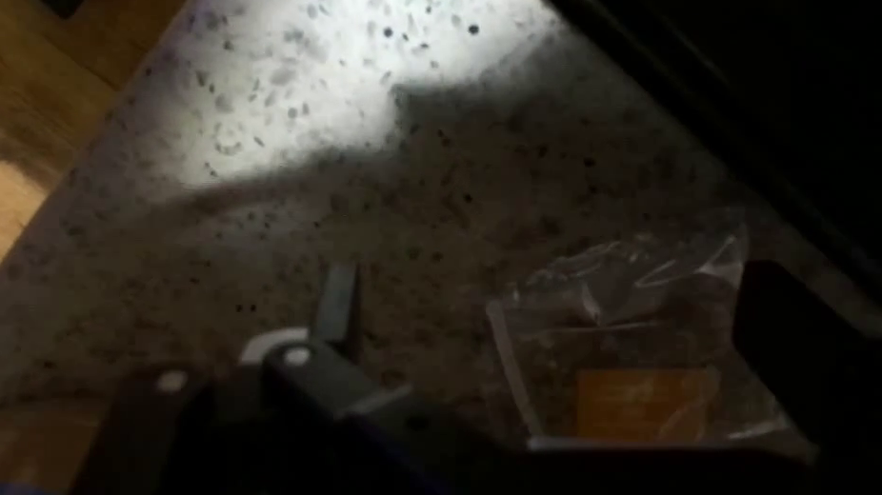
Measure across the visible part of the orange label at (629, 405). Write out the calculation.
Real size ~ 3.9 cm
Edges: (574, 405), (709, 405)
Apparent size = 709 - 574 = 135 px
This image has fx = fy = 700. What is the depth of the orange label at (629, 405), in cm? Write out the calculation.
Distance = focal length * real size / apparent size = 700 * 3.9 / 135 = 20.2 cm
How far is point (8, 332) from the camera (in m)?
0.203
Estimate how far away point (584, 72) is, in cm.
17.7
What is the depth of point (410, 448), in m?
0.086
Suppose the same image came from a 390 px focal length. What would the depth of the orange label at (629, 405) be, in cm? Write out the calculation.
Distance = focal length * real size / apparent size = 390 * 3.9 / 135 = 11.3 cm
